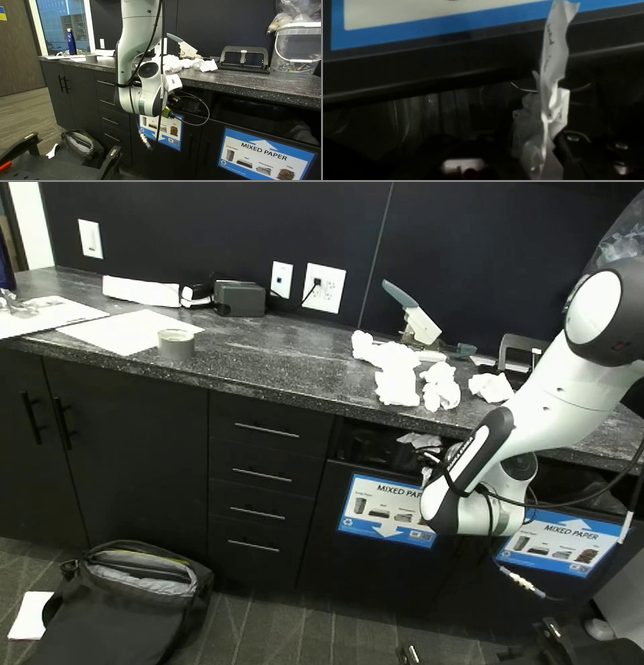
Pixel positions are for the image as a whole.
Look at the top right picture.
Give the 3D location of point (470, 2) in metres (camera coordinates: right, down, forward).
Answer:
(-0.007, -0.048, 0.154)

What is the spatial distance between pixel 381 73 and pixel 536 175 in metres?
0.087

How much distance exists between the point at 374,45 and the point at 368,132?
17.5 centimetres

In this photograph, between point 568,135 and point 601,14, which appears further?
point 601,14

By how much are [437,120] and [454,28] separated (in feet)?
1.207

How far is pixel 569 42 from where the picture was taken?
148 mm

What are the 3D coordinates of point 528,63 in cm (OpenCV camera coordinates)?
(2.2, -1.3, 14.3)

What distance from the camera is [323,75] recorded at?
0.137 meters

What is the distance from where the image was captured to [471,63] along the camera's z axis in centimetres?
14.2

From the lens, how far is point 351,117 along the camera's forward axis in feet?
0.813

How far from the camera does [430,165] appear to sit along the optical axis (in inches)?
4.14

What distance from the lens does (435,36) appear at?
0.146 meters

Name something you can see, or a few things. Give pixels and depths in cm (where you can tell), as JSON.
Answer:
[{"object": "bin", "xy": [395, 71], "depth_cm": 13.9}, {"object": "creased white paper", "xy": [554, 57]}]

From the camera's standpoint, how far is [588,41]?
14.8 centimetres

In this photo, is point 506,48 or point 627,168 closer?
point 627,168

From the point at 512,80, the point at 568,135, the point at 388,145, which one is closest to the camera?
the point at 568,135

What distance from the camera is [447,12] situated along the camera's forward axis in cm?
15.2

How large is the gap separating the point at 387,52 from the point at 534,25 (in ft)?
0.252
